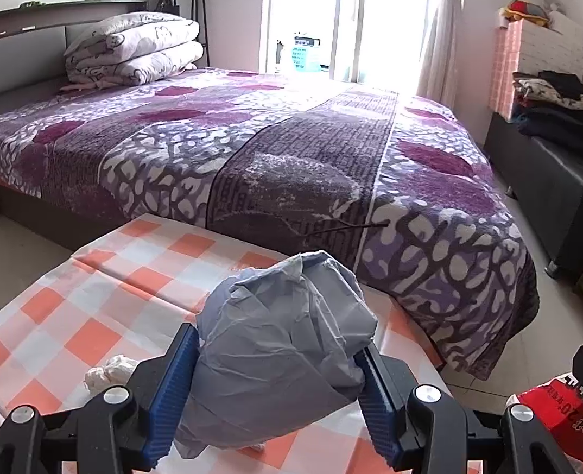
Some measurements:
What is the depth value of the crumpled grey plastic bag at pixel x=285, y=345 (m)? Format: JSON
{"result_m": 0.096}
If I drew a straight line from the spot at pixel x=479, y=298 to the orange-checked table at pixel x=62, y=340, how long would it be (m)? Format: JSON
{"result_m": 0.565}
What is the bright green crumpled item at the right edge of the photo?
The crumpled item at the right edge is red, not green.
Compare the depth of the spot at pixel x=279, y=160 and the spot at pixel x=111, y=372; which is closer to the camera? Format: JSON
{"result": "spot at pixel x=111, y=372"}
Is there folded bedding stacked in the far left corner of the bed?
Yes, there is.
What's the straight distance from the spot at pixel x=111, y=372 over to the crumpled grey plastic bag at pixel x=285, y=345 (m)? Format: JSON
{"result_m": 0.263}
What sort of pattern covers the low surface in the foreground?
It has a checked pattern of orange and white squares.
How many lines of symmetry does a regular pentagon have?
A regular pentagon has five lines of symmetry.
